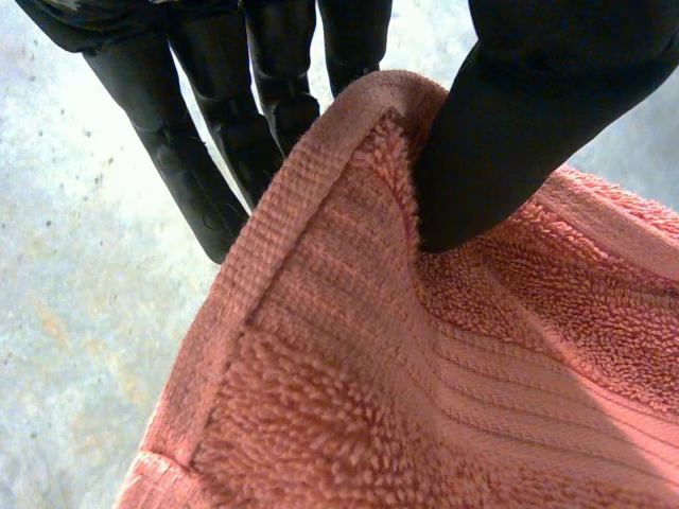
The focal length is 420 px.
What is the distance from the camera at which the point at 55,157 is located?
689 mm

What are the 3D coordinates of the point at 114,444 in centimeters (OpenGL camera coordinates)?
(-34.1, -28.2, -62.2)

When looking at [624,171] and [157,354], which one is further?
[624,171]

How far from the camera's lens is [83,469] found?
0.606 meters

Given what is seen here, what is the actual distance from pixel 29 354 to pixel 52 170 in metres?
0.298

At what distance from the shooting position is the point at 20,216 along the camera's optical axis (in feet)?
2.156

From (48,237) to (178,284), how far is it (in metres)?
0.215

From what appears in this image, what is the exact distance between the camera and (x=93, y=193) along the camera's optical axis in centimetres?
69.2

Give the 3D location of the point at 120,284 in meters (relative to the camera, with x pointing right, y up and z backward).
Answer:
(-0.357, -0.043, -0.672)

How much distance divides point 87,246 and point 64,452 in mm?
311

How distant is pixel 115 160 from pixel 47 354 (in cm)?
33.1

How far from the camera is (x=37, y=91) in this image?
0.705 m

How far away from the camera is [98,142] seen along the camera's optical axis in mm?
711

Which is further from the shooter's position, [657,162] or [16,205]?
[657,162]

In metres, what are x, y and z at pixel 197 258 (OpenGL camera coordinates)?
(-0.243, 0.000, -0.710)

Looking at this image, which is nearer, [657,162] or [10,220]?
[10,220]

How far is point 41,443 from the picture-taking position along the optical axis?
1.972ft

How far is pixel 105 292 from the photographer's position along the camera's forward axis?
0.664 meters

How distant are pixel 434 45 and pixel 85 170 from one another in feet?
2.266

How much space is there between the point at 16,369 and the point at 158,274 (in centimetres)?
23.9

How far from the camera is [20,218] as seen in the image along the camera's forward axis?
657mm
